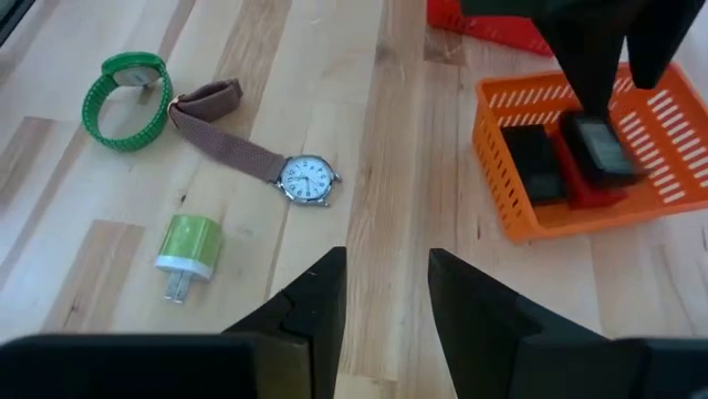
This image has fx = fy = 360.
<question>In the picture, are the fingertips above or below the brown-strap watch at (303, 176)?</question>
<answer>The fingertips appear below the brown-strap watch at (303, 176) in the picture.</answer>
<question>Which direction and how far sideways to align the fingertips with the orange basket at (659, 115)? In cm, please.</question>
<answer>Estimate: 21.6 cm to the right.</answer>
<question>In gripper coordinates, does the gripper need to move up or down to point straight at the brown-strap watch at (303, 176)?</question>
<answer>It's down in the gripper's frame.</answer>
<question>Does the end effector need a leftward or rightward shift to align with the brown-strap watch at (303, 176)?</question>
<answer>That's left.</answer>
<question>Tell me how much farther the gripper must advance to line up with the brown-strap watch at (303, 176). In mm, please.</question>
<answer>158 mm.</answer>
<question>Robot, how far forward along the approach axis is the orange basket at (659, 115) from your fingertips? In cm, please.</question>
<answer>17.6 cm in the pointing direction.</answer>
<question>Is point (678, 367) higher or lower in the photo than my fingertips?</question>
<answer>In the photo, point (678, 367) appears lower than the fingertips.</answer>
